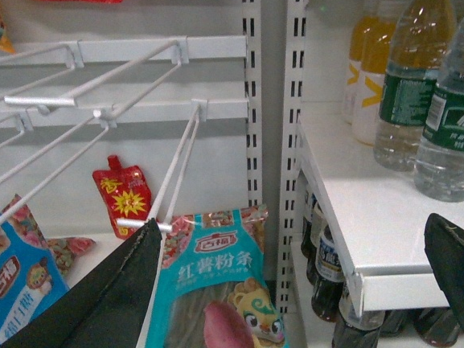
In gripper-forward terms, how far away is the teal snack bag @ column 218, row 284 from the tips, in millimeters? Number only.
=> 261
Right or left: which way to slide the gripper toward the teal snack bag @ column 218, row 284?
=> left
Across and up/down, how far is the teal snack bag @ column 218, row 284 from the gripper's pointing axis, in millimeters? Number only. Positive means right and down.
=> [-74, 346]
